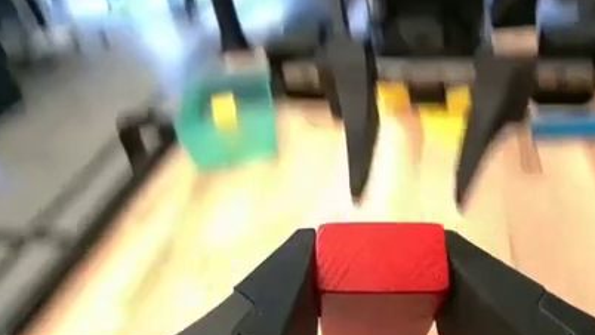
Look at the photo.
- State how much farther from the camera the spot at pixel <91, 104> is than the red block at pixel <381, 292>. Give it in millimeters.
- Approximately 3364 millimetres
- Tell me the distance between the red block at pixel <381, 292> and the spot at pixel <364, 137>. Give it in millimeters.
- Approximately 164 millimetres
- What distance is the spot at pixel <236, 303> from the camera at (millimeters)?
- Approximately 72 millimetres
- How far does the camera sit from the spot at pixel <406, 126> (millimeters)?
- Approximately 641 millimetres
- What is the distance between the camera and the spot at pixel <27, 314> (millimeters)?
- Approximately 476 millimetres
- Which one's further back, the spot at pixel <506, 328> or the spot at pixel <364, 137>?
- The spot at pixel <364, 137>
